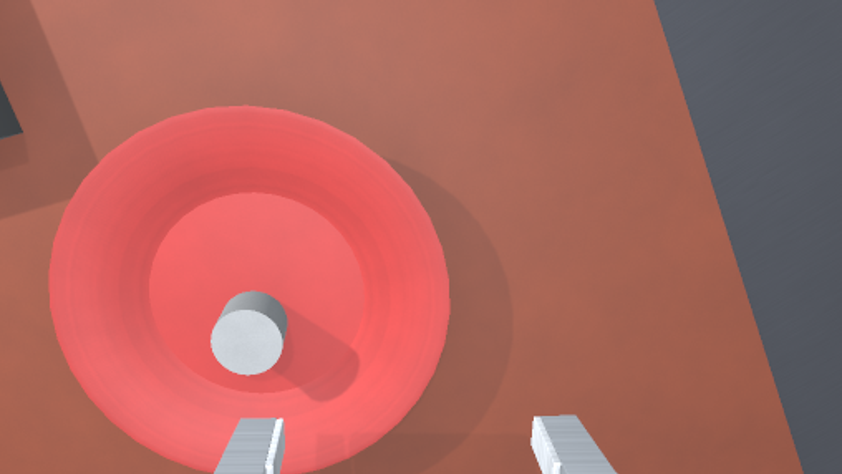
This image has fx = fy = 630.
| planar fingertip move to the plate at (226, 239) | Left: 3.0 inches, then up: 0.6 inches. |
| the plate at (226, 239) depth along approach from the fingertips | 5.1 inches. |
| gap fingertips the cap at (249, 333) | 4.9 inches. |
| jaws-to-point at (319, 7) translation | Left: 1.2 inches, then up: 4.5 inches, then forward: 5.5 inches. |
